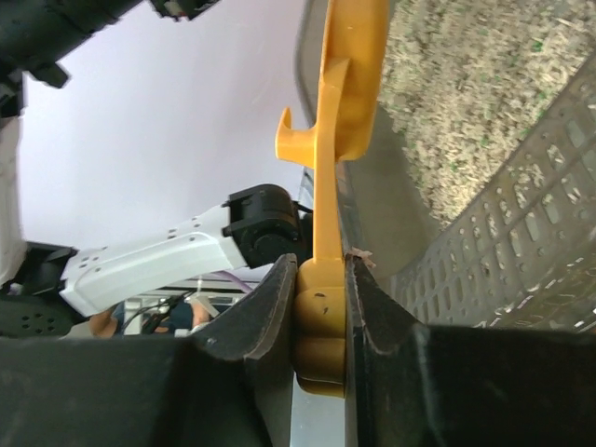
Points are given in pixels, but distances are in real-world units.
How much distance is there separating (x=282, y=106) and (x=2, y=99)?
1.464 feet

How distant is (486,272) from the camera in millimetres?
165

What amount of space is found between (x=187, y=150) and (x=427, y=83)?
474mm

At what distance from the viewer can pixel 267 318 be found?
3.57 inches

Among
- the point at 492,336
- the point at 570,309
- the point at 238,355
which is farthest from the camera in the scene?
the point at 570,309

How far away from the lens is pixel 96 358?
35mm

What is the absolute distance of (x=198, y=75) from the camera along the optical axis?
648 mm

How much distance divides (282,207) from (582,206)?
329 mm

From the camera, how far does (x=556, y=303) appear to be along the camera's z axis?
135 millimetres

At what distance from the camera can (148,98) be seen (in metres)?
0.649

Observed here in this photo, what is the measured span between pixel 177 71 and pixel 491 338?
687 mm

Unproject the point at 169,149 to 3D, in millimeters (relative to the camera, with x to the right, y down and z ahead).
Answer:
(-217, -126, 692)

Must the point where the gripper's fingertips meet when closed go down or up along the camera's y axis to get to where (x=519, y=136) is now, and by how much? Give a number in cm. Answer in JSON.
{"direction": "up", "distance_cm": 6.9}

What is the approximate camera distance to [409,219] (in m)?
0.337

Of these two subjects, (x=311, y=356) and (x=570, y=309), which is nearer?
(x=311, y=356)

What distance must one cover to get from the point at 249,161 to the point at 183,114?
0.136m

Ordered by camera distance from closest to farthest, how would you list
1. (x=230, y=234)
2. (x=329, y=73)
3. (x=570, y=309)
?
(x=570, y=309) < (x=329, y=73) < (x=230, y=234)

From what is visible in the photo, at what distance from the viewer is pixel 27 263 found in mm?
448

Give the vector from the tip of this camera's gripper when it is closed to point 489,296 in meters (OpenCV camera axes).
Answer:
(0.071, 0.013, 0.011)

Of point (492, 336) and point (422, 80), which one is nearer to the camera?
point (492, 336)

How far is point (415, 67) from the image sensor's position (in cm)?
35.2

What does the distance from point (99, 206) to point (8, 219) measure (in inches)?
13.37

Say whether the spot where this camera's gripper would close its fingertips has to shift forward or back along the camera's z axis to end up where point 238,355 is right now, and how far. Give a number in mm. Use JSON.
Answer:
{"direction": "back", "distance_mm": 83}

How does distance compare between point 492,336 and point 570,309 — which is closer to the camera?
point 492,336

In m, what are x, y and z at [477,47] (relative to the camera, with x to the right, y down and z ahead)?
(0.128, -0.125, 0.275)

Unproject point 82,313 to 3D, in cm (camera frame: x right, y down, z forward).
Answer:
(-23.7, 9.9, 45.2)

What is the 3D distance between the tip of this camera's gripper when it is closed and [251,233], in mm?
277
